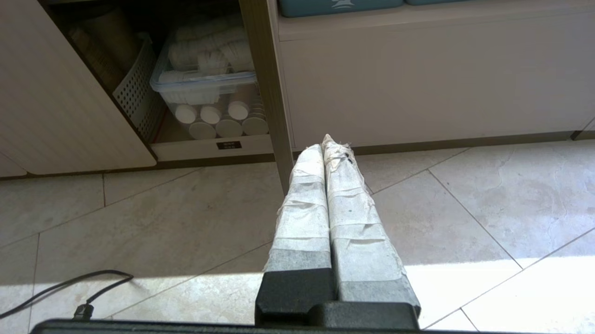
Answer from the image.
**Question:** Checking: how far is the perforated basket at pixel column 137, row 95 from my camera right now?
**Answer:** 86.7 centimetres

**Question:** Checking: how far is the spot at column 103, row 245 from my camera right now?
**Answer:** 81.2 centimetres

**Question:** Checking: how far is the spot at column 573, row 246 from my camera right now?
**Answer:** 70.1 centimetres

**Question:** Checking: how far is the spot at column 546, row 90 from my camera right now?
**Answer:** 73.9 centimetres

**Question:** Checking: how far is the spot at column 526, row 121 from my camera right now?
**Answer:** 82.4 centimetres

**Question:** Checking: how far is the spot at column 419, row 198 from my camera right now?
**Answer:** 81.9 centimetres

